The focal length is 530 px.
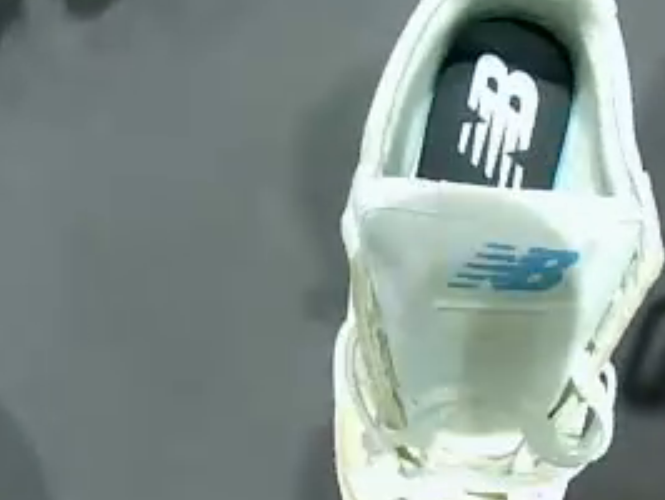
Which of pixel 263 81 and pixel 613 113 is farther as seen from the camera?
pixel 263 81

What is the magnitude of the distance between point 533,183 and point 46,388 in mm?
305

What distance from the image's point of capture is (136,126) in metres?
0.295

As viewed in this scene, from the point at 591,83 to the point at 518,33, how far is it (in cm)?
5.0

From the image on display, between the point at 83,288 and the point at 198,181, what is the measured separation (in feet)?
0.317

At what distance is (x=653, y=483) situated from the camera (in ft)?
0.695

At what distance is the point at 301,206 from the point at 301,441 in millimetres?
116

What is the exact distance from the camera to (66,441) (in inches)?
11.51

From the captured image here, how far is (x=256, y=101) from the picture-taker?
27.8 cm

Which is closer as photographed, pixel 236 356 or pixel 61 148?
pixel 236 356

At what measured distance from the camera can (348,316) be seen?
25.1 centimetres

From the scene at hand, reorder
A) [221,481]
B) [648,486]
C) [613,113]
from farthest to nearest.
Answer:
1. [221,481]
2. [648,486]
3. [613,113]

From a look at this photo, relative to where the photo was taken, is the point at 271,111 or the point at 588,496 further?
the point at 271,111

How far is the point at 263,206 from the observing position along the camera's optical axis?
27.1 cm

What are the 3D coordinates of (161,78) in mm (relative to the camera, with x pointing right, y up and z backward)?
(-107, 101, -294)

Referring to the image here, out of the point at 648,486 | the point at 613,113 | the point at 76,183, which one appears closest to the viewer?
the point at 613,113

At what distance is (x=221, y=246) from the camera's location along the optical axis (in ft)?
0.900

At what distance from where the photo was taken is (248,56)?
28.2cm

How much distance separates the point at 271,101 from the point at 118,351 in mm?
159

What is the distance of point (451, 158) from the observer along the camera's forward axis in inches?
8.38

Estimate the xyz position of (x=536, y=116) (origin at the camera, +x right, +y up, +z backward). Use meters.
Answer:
(0.080, 0.057, -0.203)

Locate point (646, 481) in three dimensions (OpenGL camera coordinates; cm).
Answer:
(15.3, -11.6, -21.3)

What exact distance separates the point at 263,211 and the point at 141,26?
157 mm
